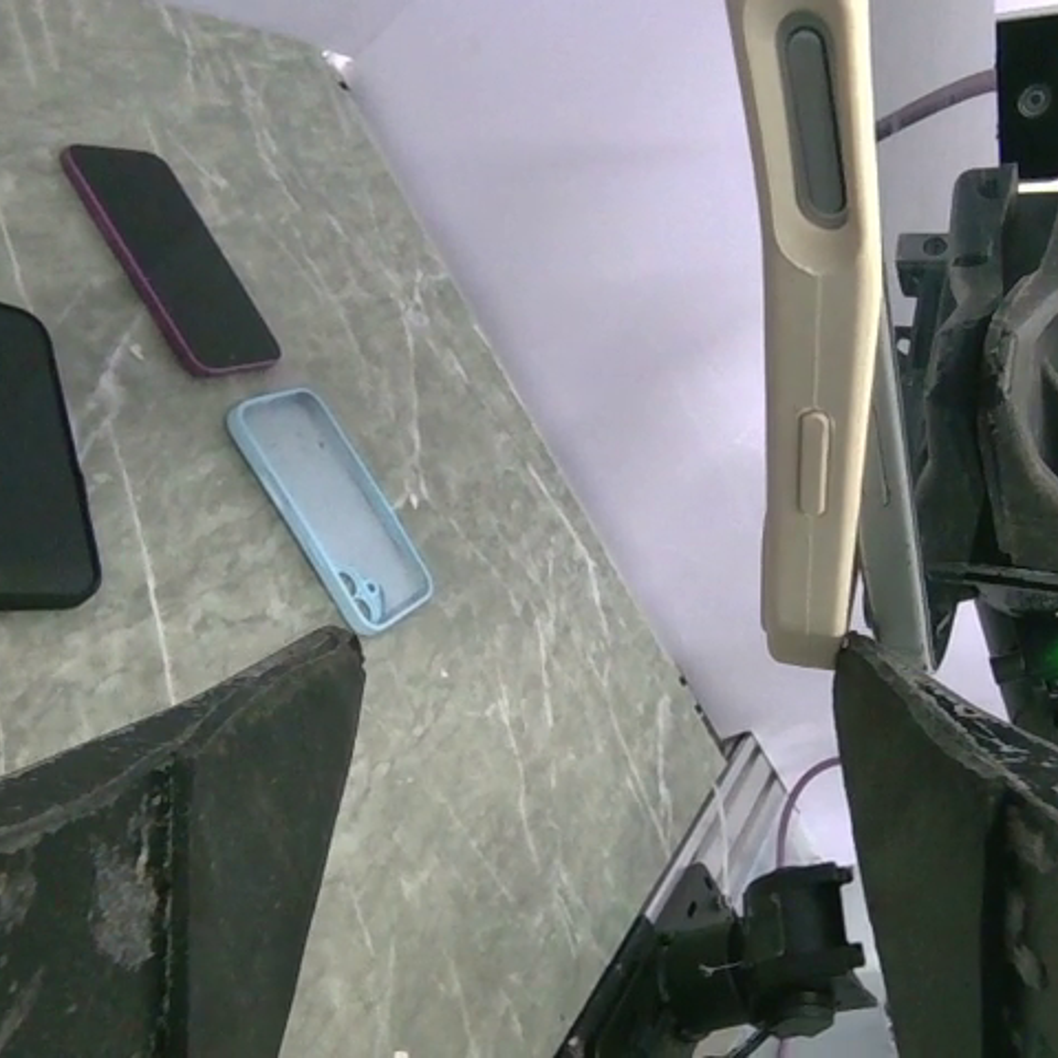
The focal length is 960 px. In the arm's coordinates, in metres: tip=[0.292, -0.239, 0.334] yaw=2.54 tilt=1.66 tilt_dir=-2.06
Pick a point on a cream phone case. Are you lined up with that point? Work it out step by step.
Cream phone case: pixel (783, 71)
Spot straight below the gripper: left of the picture
Offset right in the picture ≈ -0.052 m, after correcting for the viewing angle (in raw pixels, the point is right of the landing spot)
Offset up in the picture ≈ 0.002 m
Picture right, in the arm's axes = (cos(yaw), sin(yaw)) = (cos(2.54), sin(2.54)) = (-0.824, 0.566)
Picture up, in the arm's axes = (-sin(yaw), cos(yaw)) = (-0.566, -0.824)
Move = offset right × picture right + offset up × picture up = -0.052 × (-0.824, 0.566) + 0.002 × (-0.566, -0.824) = (0.042, -0.031) m
Target = tip + move = (0.292, -0.239) + (0.042, -0.031) = (0.334, -0.270) m
Length of the move = √(0.042² + (-0.031)²) = 0.052 m
Lined up (within 0.02 m)? 0.052 ≥ 0.02, so no
